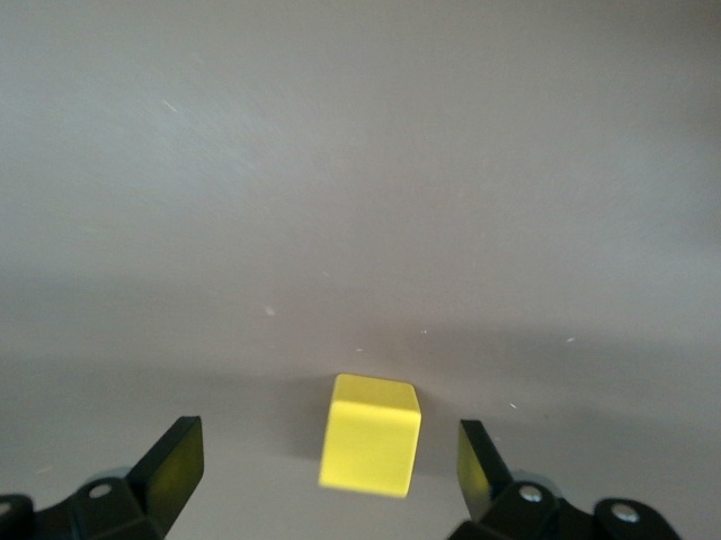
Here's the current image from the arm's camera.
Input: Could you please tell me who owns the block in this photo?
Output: Sorry, the photo can't show that.
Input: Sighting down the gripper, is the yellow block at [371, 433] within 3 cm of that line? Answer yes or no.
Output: No
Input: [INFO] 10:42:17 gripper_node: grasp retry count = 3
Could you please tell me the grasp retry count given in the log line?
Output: The retry count is 3.
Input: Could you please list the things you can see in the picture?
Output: I can see a yellow block, two black gripper fingers with screws, and a plain grey surface with a few small specks.
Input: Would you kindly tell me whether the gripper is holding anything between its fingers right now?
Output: No, the gripper isn't holding anything at the moment.
